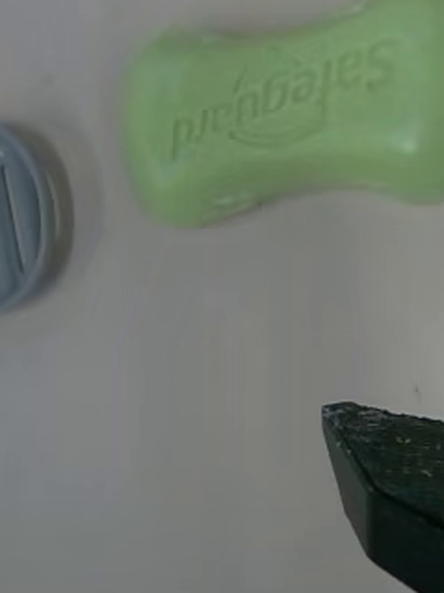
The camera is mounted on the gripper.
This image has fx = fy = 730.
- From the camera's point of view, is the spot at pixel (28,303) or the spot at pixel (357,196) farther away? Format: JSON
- {"value": "spot at pixel (28,303)"}
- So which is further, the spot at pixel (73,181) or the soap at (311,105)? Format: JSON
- {"value": "spot at pixel (73,181)"}
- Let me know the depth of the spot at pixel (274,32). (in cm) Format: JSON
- {"value_cm": 16.2}
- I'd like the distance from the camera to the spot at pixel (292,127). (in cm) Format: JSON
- {"value_cm": 16.0}
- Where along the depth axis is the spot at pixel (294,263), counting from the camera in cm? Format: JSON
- {"value_cm": 17.0}
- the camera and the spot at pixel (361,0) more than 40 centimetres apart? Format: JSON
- {"value": false}
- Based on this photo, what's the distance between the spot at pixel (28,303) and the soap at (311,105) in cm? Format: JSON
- {"value_cm": 10.4}
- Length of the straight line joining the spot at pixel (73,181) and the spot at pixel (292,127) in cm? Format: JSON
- {"value_cm": 7.0}
